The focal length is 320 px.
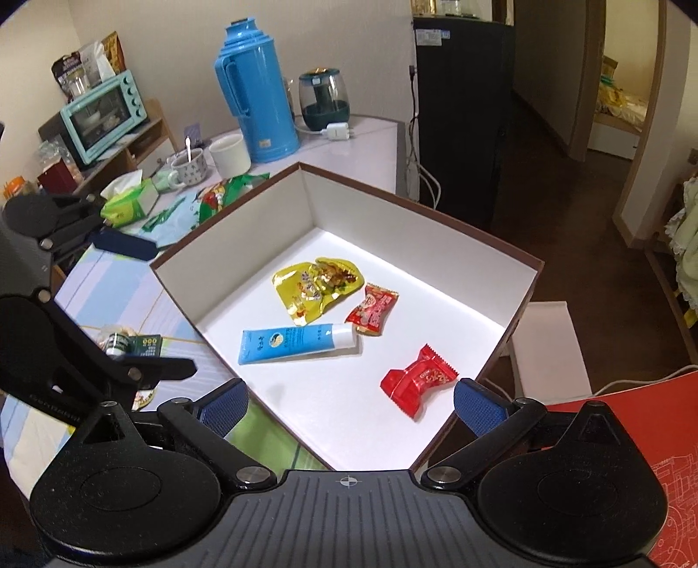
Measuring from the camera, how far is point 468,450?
6.7 cm

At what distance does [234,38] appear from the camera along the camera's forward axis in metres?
0.490

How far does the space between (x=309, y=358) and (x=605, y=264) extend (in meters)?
1.713

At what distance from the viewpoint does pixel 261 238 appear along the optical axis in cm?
44.2

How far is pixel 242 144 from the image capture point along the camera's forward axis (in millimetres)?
632

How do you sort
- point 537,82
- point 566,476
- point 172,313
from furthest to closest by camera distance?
point 537,82 → point 172,313 → point 566,476

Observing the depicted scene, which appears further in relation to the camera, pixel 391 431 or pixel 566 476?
pixel 391 431

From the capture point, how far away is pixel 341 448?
297 millimetres

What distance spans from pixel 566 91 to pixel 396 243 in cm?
270.8

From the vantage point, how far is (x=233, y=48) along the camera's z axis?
496mm

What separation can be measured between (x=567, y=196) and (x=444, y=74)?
1.465 meters

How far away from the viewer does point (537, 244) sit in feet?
4.754

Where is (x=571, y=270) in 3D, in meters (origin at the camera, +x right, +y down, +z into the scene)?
(1.088, -0.157, 1.321)

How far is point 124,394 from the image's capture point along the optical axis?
0.127 m

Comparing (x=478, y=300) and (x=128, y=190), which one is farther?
(x=128, y=190)

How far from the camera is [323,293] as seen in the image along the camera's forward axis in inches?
16.06

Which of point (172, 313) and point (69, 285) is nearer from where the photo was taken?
point (172, 313)

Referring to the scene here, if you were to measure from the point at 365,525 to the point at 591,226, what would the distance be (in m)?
2.099

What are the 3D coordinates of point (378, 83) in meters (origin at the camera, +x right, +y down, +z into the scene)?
(0.113, -0.851, 1.060)

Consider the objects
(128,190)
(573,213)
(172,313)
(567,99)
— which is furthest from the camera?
(567,99)

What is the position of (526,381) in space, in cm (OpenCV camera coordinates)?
(46.0, 20.2, 73.7)

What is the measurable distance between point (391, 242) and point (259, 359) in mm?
215

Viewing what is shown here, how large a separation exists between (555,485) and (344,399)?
0.294 m
